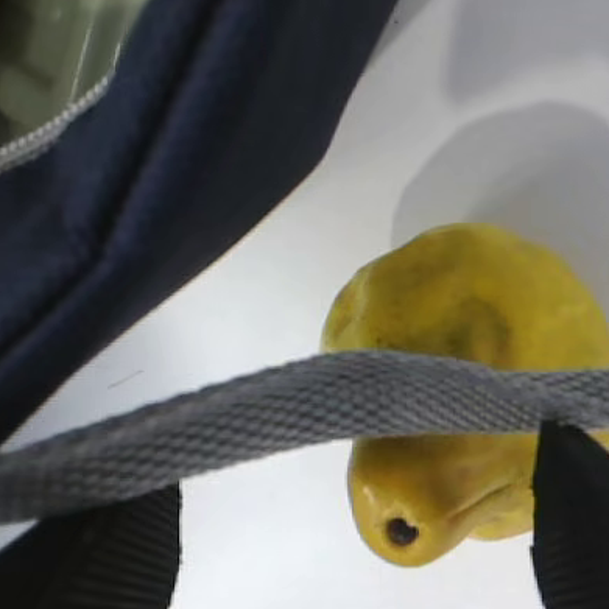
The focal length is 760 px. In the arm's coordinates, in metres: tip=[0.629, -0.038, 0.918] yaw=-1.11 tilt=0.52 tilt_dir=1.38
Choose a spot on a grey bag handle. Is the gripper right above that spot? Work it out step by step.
Grey bag handle: at (373, 402)
Where the gripper would land: (388, 451)
Offset right in the image ≈ 0.008 m
Offset up in the image ≈ 0.015 m
Image right, in the arm's axes = (cos(yaw), sin(yaw)) = (cos(-1.11), sin(-1.11)) = (0.445, -0.896)
Image up, in the arm's axes = (-sin(yaw), cos(yaw)) = (0.896, 0.445)
Move = offset right · image right + offset up · image up = 0.008 · (0.445, -0.896) + 0.015 · (0.896, 0.445) = (0.017, 0.000) m
New position = tip + move = (0.629, -0.038) + (0.017, 0.000) = (0.646, -0.038) m
Length of the move = √(0.017² + 0.000²) = 0.017 m
Lined up (within 0.02 m)? 0.017 < 0.02, so yes
